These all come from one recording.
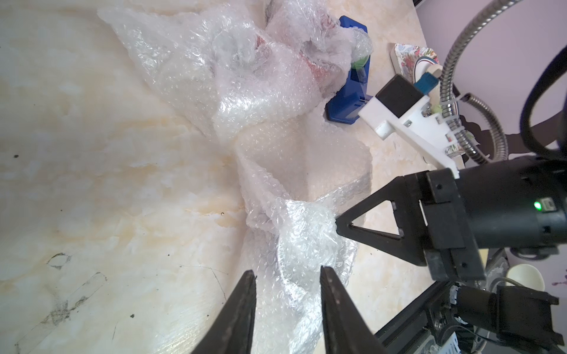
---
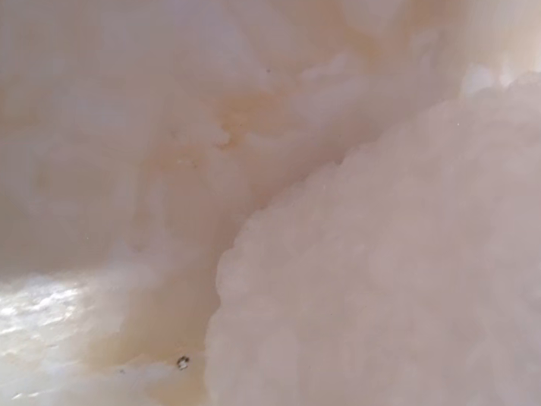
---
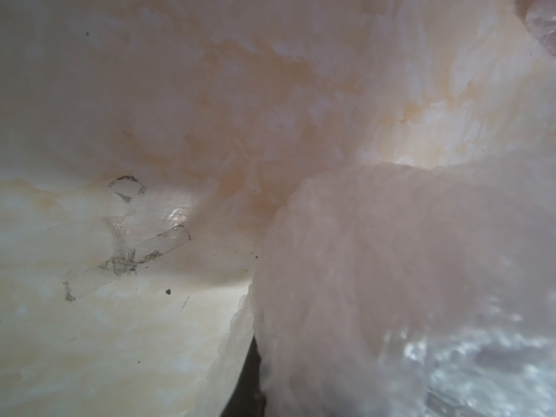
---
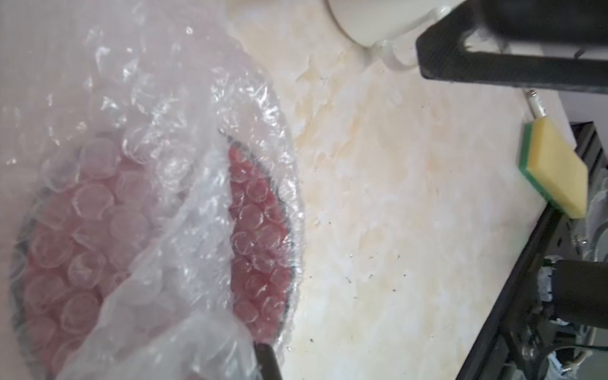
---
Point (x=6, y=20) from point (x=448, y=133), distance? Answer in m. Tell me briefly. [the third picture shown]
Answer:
The Euclidean distance from point (x=6, y=20) to point (x=448, y=133) measures 0.239 m.
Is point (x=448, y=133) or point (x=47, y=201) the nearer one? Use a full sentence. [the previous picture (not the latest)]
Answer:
From the camera's viewpoint, the closer of point (x=448, y=133) and point (x=47, y=201) is point (x=47, y=201).
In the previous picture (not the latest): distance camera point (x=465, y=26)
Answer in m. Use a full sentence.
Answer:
From the look of it, point (x=465, y=26) is 0.140 m from the camera.
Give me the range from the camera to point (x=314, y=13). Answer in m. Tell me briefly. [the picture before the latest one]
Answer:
In camera coordinates, point (x=314, y=13) has a depth of 0.109 m.
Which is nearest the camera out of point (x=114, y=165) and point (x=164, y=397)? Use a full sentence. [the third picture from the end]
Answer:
Of point (x=114, y=165) and point (x=164, y=397), the shallower in depth is point (x=114, y=165).
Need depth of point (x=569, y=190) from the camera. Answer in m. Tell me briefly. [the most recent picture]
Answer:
Point (x=569, y=190) lies at roughly 0.485 m from the camera.
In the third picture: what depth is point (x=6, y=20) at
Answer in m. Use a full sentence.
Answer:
The estimated depth of point (x=6, y=20) from the camera is 0.078 m.
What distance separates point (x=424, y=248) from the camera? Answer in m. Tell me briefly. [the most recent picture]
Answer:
Point (x=424, y=248) appears at a camera distance of 0.325 m.
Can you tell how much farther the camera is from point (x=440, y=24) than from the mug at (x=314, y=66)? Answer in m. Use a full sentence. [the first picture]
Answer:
Point (x=440, y=24) is farther from the camera than the mug at (x=314, y=66) by 0.352 m.
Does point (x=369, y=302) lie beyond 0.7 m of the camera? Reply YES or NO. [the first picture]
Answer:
NO.
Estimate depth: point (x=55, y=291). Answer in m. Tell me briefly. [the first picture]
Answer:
Point (x=55, y=291) lies at roughly 0.171 m from the camera.
